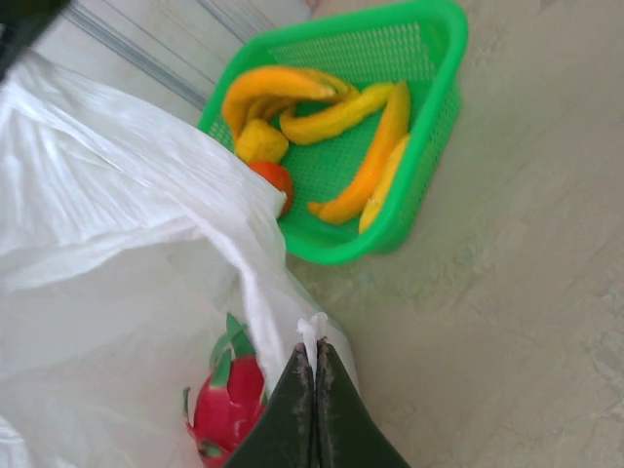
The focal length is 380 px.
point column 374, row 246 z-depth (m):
0.308
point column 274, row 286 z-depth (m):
0.238
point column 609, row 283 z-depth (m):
0.271
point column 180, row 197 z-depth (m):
0.244
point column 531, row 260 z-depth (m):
0.308
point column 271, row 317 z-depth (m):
0.229
